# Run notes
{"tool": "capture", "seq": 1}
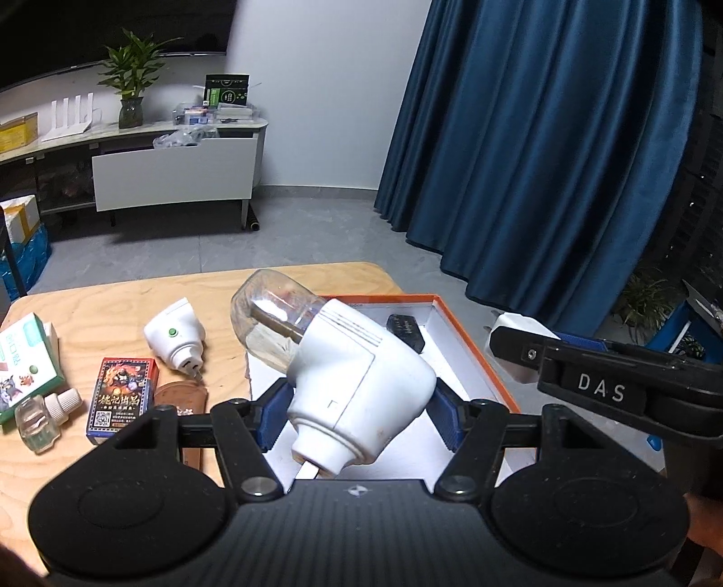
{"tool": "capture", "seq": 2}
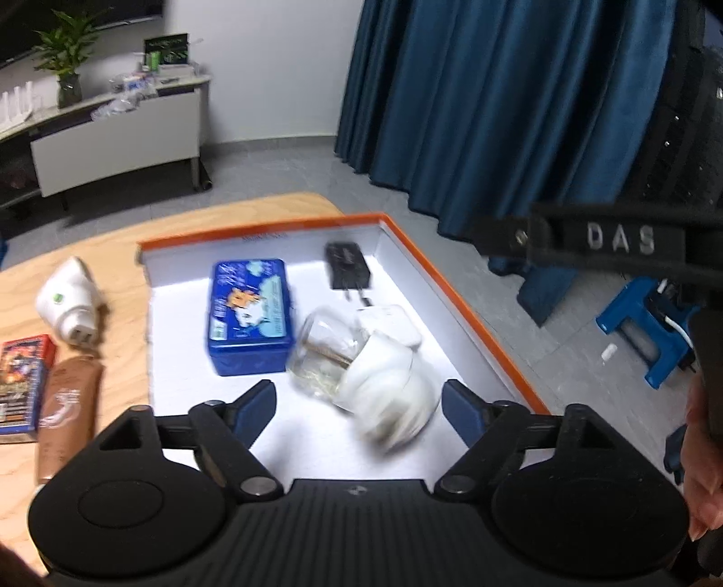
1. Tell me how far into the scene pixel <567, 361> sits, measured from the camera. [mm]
875
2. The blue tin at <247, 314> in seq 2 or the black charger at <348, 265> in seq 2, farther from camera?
black charger
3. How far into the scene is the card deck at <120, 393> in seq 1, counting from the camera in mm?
226
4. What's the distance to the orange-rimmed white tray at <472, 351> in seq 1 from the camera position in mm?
335
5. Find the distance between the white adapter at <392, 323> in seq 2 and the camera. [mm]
227
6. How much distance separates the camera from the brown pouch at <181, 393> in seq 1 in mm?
250
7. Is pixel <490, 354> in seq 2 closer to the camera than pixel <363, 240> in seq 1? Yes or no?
Yes
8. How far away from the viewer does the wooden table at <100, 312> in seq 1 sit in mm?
314
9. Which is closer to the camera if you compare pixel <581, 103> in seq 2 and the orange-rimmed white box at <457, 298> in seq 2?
orange-rimmed white box at <457, 298> in seq 2
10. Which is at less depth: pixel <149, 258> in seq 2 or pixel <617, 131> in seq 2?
pixel <149, 258> in seq 2
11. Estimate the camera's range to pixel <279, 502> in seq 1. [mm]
53
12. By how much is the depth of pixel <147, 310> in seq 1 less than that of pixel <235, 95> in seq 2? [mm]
942
